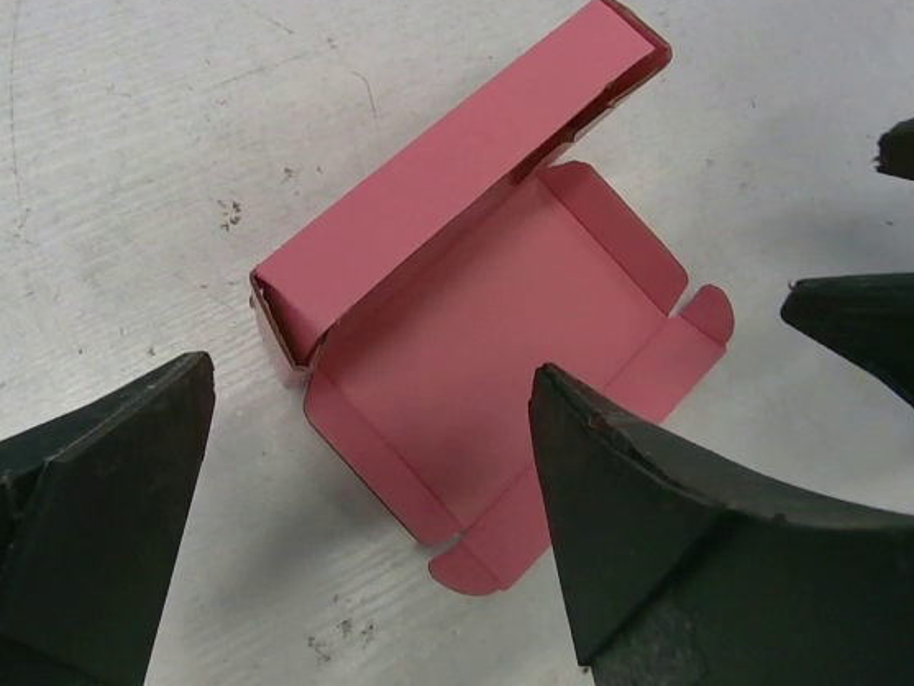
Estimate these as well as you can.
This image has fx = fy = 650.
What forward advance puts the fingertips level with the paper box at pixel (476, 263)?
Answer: about 0.086 m
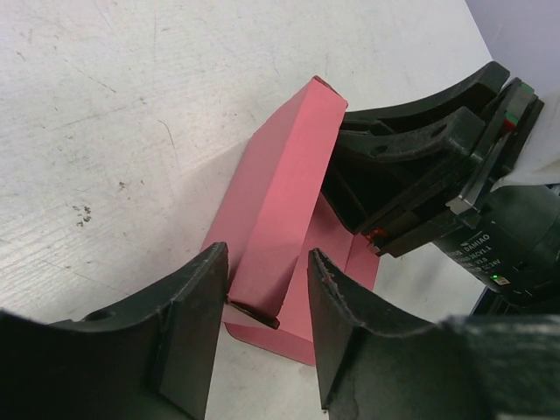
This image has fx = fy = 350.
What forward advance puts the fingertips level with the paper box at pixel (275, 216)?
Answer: about 0.016 m
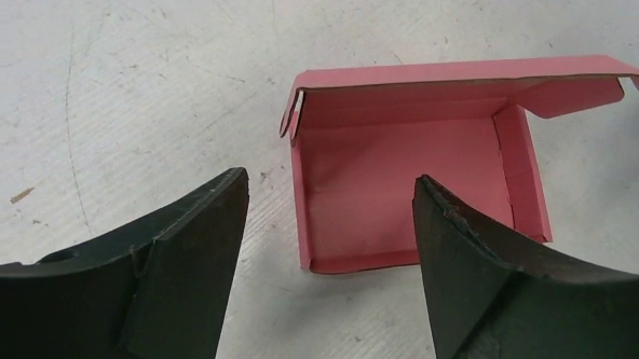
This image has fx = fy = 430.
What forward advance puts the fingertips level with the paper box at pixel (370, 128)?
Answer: about 0.081 m
